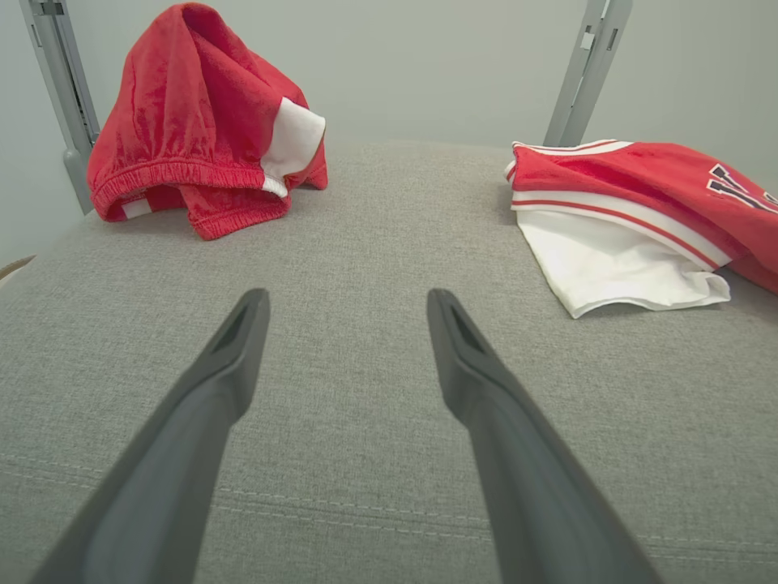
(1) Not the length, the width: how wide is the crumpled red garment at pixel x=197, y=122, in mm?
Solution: 153
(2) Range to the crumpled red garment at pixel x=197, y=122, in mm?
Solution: 268
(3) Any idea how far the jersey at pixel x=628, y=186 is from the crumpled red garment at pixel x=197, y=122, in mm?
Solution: 315
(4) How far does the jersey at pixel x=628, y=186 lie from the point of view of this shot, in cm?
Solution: 28.9
